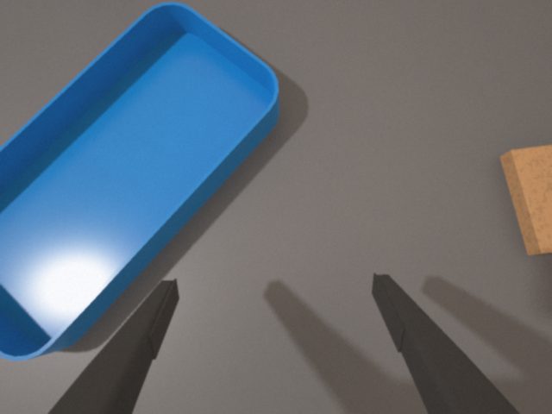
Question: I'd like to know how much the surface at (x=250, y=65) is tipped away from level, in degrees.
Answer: 90 degrees

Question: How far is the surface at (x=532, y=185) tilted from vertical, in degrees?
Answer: 90 degrees

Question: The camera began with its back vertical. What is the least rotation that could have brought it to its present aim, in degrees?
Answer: 77 degrees

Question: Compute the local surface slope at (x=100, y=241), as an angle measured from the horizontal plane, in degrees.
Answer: 0 degrees

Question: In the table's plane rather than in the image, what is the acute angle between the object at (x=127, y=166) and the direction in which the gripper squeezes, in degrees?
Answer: 48 degrees

